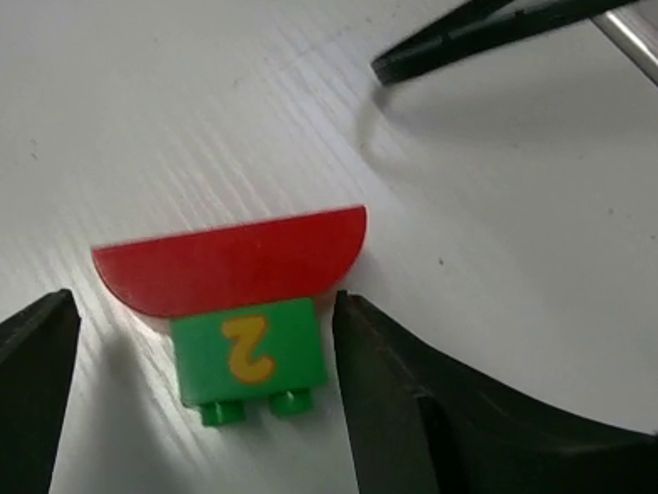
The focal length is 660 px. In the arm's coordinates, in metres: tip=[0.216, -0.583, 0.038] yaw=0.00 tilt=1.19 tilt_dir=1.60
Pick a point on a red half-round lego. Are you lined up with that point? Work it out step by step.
Red half-round lego: pixel (281, 259)
Where the gripper would land if it went straight down: (203, 312)
Offset right in the picture ≈ 0.018 m
Offset up in the picture ≈ 0.011 m
Picture right, in the arm's axes = (cos(yaw), sin(yaw)) = (cos(0.00), sin(0.00)) = (1.000, 0.000)
Picture up, in the arm's axes = (-sin(yaw), cos(yaw)) = (0.000, 1.000)
Move = offset right × picture right + offset up × picture up = 0.018 × (1.000, 0.000) + 0.011 × (0.000, 1.000) = (0.018, 0.011) m
Goal = tip + move = (0.216, -0.583) + (0.018, 0.011) = (0.234, -0.572) m
Distance to move = √(0.018² + 0.011²) = 0.021 m
Lined up (within 0.02 m)? 0.021 ≥ 0.02, so no
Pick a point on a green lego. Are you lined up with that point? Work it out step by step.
Green lego: pixel (254, 352)
Where the gripper would land if it went straight down: (203, 312)
Offset right in the picture ≈ 0.012 m
Offset up in the picture ≈ -0.010 m
Picture right, in the arm's axes = (cos(yaw), sin(yaw)) = (cos(0.00), sin(0.00)) = (1.000, 0.000)
Picture up, in the arm's axes = (-sin(yaw), cos(yaw)) = (0.000, 1.000)
Move = offset right × picture right + offset up × picture up = 0.012 × (1.000, 0.000) + (-0.010) × (0.000, 1.000) = (0.012, -0.010) m
Goal = tip + move = (0.216, -0.583) + (0.012, -0.010) = (0.228, -0.593) m
Distance to move = √(0.012² + (-0.010)²) = 0.016 m
Lined up (within 0.02 m)? 0.016 < 0.02, so yes
